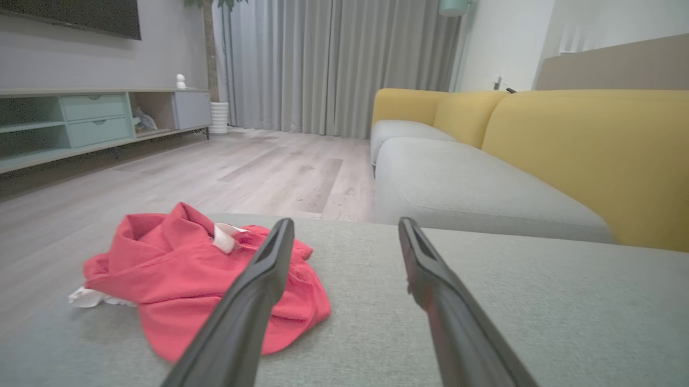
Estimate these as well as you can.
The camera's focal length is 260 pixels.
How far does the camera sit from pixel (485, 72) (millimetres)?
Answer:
Roughly 2317 mm from the viewpoint.
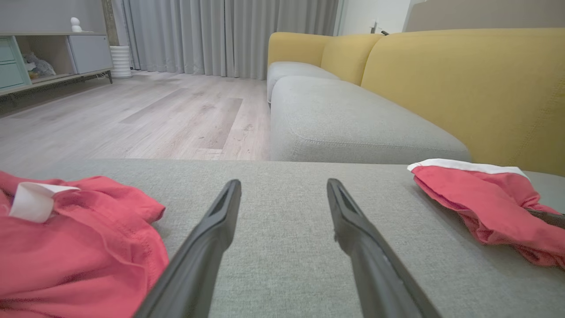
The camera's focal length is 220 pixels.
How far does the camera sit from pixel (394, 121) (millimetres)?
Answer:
Roughly 655 mm from the viewpoint.
